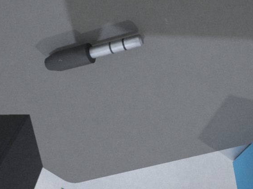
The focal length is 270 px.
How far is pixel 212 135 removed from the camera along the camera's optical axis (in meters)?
0.200

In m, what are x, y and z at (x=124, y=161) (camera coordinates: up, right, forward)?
(-0.060, -0.002, 0.243)

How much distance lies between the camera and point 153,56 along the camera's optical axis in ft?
0.497

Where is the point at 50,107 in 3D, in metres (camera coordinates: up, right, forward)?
(-0.010, -0.055, 0.197)

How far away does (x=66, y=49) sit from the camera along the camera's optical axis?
149 mm

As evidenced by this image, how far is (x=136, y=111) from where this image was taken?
18.9 cm

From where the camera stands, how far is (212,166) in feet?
0.776

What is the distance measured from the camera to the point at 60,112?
199 mm

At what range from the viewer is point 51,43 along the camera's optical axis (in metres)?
0.152

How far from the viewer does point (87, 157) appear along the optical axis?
245 millimetres

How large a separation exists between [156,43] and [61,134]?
4.71 inches

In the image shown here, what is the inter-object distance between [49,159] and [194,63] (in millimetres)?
171

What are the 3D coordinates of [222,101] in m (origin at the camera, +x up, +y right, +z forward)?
(-0.005, 0.062, 0.172)

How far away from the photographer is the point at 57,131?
8.61 inches
